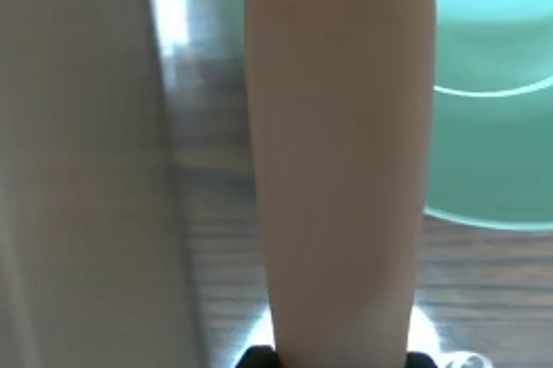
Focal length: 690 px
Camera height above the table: 0.19 meters
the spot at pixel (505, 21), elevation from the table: 0.02 meters
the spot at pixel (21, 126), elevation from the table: 0.00 meters
